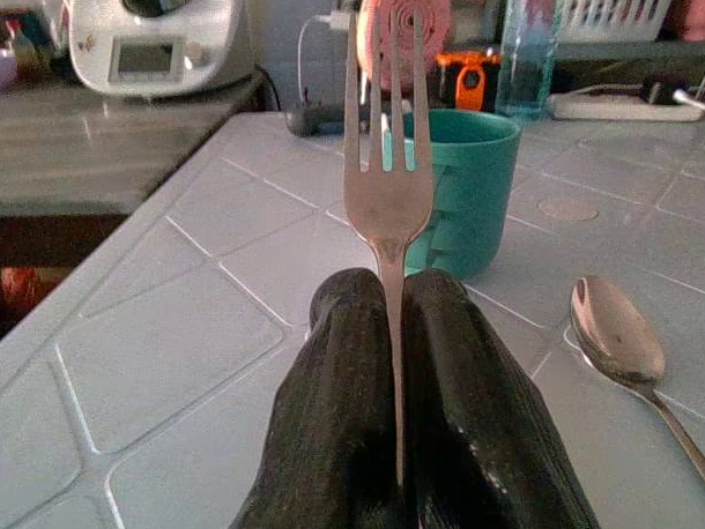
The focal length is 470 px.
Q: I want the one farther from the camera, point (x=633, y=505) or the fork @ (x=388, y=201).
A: Point (x=633, y=505)
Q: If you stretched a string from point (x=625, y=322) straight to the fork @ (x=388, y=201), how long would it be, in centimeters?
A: Roughly 18.3 cm
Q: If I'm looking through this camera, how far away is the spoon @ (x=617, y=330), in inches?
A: Roughly 9.1 in
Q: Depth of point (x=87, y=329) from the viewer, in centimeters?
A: Roughly 26.0 cm
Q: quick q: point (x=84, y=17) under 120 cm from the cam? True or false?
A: True
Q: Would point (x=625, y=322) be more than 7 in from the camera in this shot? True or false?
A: True
